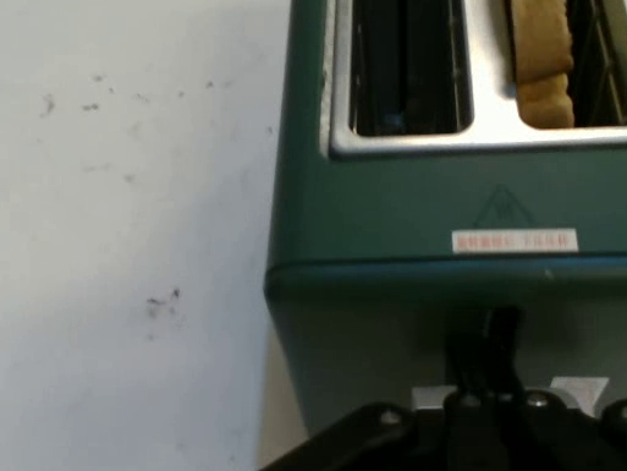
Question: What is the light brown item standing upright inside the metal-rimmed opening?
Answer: It is a slice of bread.

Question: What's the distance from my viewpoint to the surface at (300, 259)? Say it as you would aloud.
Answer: one hundred seventy-eight millimetres

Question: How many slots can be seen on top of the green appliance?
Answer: Two slots can be seen on top of it.

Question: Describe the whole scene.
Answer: A dark green toaster with a silver top plate stands on a white surface, with a slice of bread in its right slot. Some dark specks are scattered over the white surface to the left. Black gripper parts reach in from the bottom edge, in front of the toaster.

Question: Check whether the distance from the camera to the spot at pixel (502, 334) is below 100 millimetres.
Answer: no

